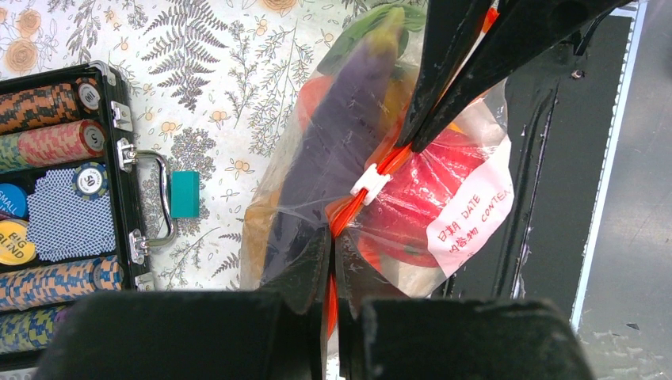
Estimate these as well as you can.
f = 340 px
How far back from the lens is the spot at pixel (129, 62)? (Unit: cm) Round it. roughly 39 centimetres
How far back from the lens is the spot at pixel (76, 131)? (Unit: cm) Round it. roughly 34 centimetres
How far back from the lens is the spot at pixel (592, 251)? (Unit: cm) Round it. roughly 34 centimetres
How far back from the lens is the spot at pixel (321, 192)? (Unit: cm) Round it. roughly 16 centimetres
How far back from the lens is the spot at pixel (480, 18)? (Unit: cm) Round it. roughly 10 centimetres
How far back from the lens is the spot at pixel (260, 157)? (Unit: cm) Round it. roughly 37 centimetres
